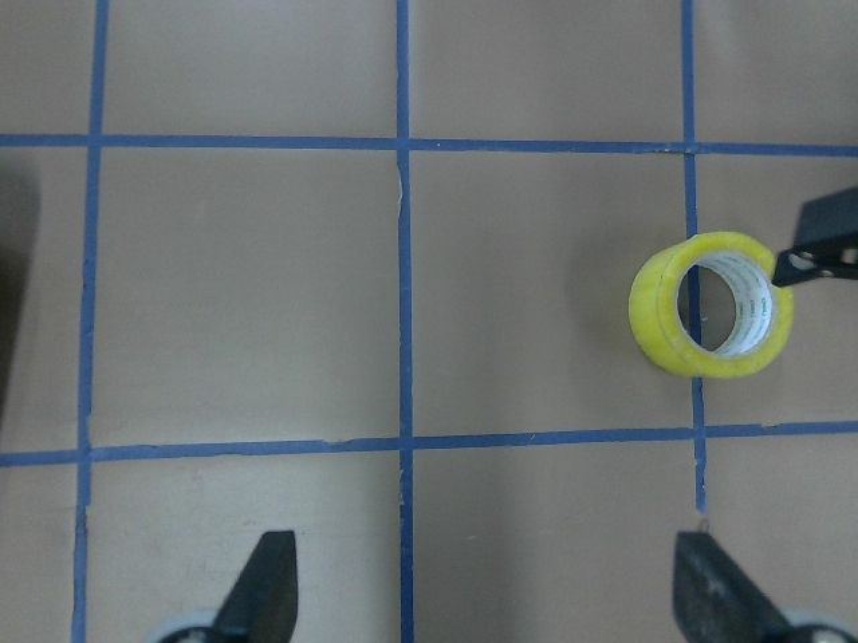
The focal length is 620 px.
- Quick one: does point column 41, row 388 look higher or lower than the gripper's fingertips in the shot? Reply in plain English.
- Point column 41, row 388 is higher in the shot.
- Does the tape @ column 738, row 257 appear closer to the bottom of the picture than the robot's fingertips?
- No.
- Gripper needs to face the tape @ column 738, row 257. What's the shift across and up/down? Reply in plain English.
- To face the tape @ column 738, row 257 head-on, the hand should translate 22.1 cm to the right and 7.2 cm up.
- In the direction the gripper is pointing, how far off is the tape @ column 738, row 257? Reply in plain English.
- Along the gripper's pointing direction, the tape @ column 738, row 257 lies ahead of the fingertips by 33.3 cm.
